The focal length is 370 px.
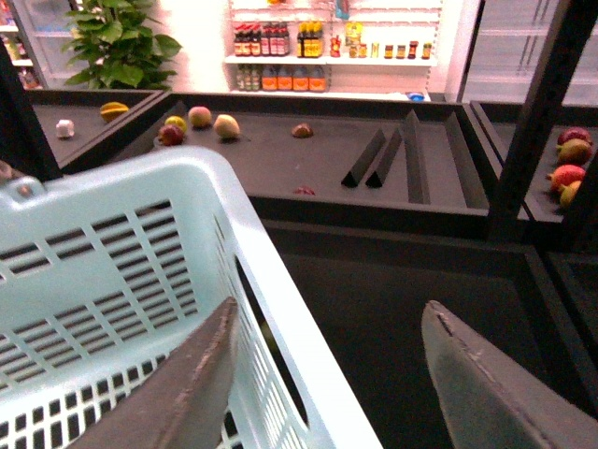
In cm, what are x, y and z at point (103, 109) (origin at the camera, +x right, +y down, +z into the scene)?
(-75.4, -45.7, 141.9)

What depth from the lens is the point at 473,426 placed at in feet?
0.25

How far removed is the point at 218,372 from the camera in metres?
0.08

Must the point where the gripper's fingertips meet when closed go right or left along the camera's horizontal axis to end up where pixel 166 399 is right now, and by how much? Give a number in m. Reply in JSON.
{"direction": "left", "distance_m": 0.031}

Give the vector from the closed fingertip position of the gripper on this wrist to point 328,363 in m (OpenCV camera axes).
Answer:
(0.006, 0.043, 0.079)

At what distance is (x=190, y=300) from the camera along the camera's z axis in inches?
14.45

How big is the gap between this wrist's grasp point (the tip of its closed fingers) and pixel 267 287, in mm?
108

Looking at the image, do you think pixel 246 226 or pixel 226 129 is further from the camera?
pixel 226 129

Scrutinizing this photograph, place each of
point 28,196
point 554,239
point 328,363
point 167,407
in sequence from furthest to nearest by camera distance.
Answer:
point 554,239 > point 28,196 > point 328,363 > point 167,407

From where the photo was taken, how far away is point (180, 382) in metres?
0.07

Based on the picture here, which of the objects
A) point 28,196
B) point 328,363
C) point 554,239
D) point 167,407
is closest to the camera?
point 167,407

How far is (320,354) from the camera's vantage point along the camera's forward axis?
18.2cm

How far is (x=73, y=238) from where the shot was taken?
27.1cm

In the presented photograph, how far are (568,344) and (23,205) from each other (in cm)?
66.8

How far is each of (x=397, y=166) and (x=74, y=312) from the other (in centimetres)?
97.1

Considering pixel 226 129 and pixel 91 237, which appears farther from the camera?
pixel 226 129

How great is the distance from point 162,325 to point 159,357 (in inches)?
1.23

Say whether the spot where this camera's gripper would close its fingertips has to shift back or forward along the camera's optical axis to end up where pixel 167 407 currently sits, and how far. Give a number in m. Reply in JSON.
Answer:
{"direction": "back", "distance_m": 0.038}

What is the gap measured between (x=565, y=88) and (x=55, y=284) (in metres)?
0.69

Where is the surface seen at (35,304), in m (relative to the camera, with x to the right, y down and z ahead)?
(-0.208, 0.059, 0.289)

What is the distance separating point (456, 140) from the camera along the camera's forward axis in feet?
3.93

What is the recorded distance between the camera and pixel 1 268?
0.26 meters

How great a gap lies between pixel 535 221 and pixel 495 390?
813 millimetres

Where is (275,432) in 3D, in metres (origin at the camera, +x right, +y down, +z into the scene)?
(-0.017, 0.145, 0.263)

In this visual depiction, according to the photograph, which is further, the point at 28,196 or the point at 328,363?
the point at 28,196

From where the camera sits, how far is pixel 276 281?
0.21 m
